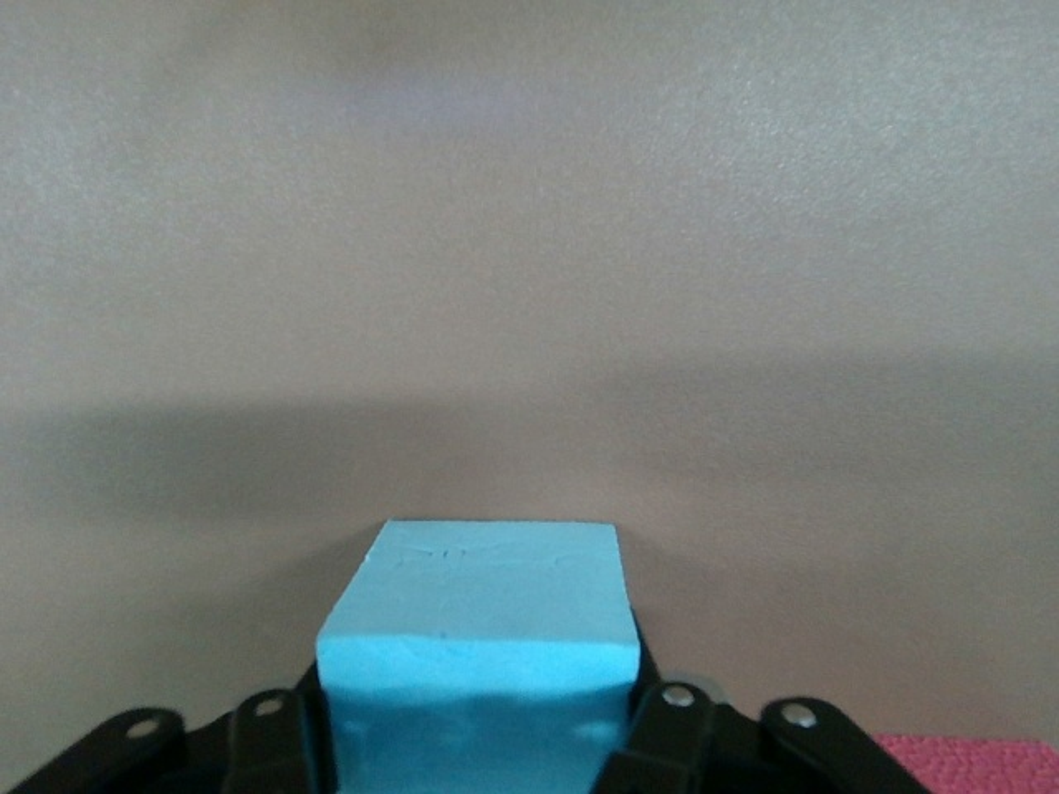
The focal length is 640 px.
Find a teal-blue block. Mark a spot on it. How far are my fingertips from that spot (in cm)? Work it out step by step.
Where the fingertips would meet: at (491, 632), depth ≈ 16.4 cm
Teal-blue block: at (480, 645), depth ≈ 11.5 cm
Ahead = object depth − fingertip depth = 11.5 − 16.4 = -4.9 cm
Right of the fingertips ≈ 0.1 cm
Down from the fingertips ≈ -1.6 cm
Total distance = √(ahead² + right² + down²) = √((-4.9)² + 0.1² + (-1.6)²) = 5.2 cm
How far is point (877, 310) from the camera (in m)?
0.16
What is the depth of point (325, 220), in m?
0.16
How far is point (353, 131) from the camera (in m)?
0.16
